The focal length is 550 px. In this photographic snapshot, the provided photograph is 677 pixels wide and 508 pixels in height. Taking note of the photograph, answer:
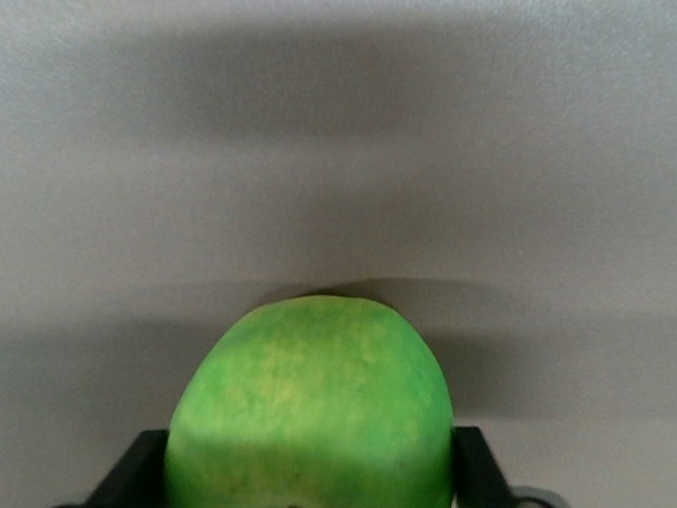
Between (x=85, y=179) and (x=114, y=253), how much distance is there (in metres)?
0.026

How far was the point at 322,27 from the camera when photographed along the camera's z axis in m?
0.146

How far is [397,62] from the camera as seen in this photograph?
0.147 meters

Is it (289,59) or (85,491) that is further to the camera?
(85,491)

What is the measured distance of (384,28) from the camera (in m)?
0.144

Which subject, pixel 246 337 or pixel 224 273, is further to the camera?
pixel 224 273

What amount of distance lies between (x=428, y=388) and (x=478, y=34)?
0.093m

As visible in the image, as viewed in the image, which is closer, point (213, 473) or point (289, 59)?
point (213, 473)

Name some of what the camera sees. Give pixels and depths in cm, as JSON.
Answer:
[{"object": "apple", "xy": [309, 456], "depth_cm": 12.0}]

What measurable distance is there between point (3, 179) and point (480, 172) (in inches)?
6.00

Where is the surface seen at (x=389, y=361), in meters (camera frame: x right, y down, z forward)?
(0.013, 0.027, 0.137)

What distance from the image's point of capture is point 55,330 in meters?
0.199

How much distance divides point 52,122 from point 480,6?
131 millimetres

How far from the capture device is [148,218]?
0.176 meters

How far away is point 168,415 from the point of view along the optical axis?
20.6 centimetres

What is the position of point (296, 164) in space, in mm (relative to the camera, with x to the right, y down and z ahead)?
(-12, -27, 162)

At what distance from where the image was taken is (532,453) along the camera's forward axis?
187 millimetres

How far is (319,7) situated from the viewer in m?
0.144
